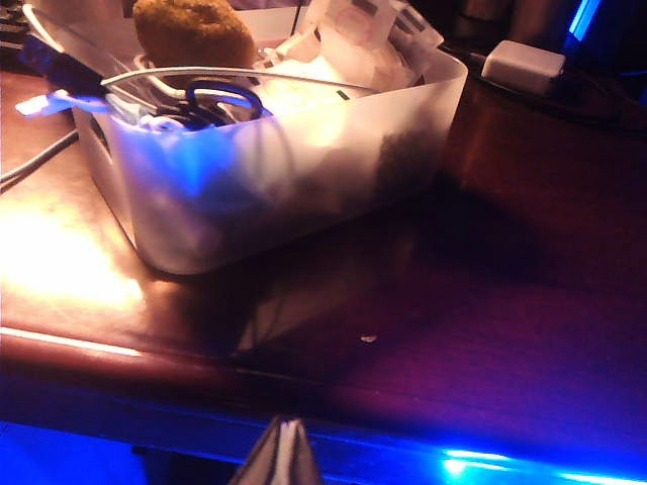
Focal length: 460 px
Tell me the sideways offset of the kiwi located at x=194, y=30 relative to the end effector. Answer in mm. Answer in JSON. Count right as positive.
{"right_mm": -69}
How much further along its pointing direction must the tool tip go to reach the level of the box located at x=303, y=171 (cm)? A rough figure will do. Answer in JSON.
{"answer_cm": 17}
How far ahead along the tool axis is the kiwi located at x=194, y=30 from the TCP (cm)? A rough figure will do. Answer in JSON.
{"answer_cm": 21}
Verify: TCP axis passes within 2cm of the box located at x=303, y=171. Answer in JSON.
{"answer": true}
